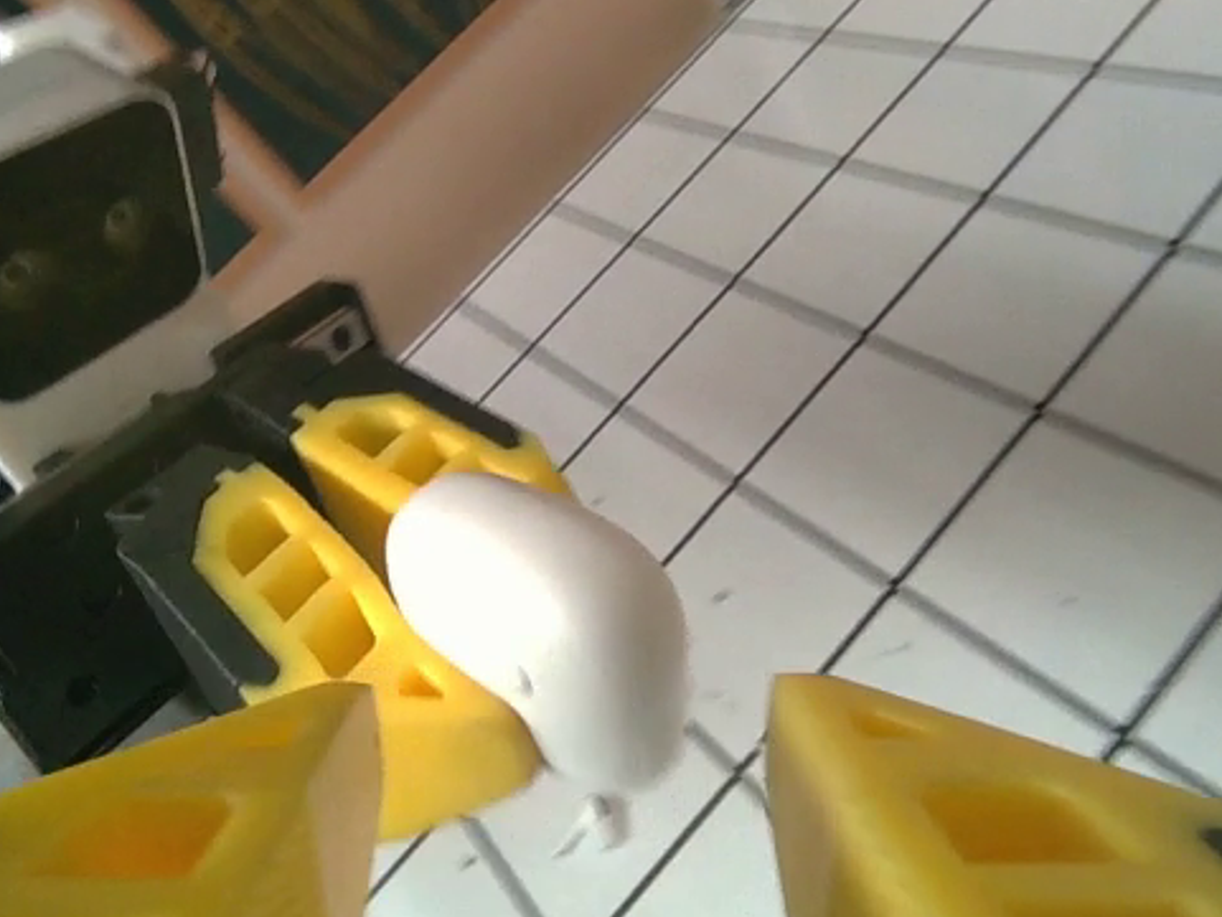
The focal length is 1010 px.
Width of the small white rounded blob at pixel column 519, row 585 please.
2.7 centimetres
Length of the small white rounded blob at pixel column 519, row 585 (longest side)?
4.7 centimetres
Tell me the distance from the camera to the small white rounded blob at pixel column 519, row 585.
12.2 centimetres
